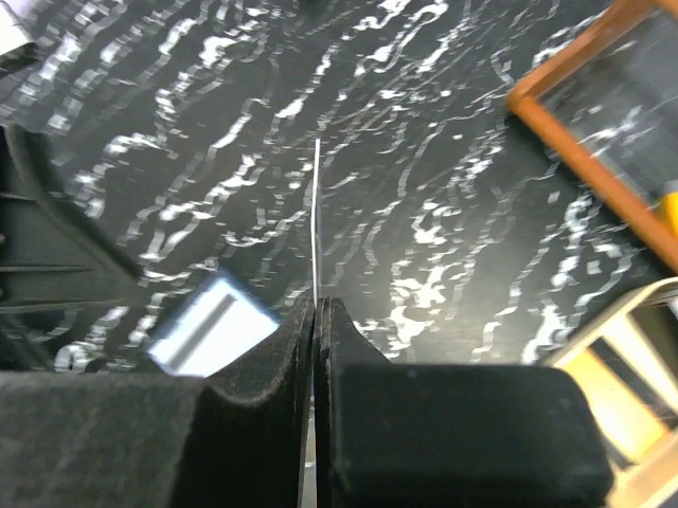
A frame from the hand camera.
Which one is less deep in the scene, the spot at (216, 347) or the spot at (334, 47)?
the spot at (216, 347)
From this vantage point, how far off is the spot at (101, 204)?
17 in
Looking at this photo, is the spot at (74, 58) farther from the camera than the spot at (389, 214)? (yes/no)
yes
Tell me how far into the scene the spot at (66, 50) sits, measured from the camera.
19 in
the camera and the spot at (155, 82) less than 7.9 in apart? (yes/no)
no
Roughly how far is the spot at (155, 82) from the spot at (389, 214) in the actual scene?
12 in
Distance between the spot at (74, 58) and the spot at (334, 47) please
12 in
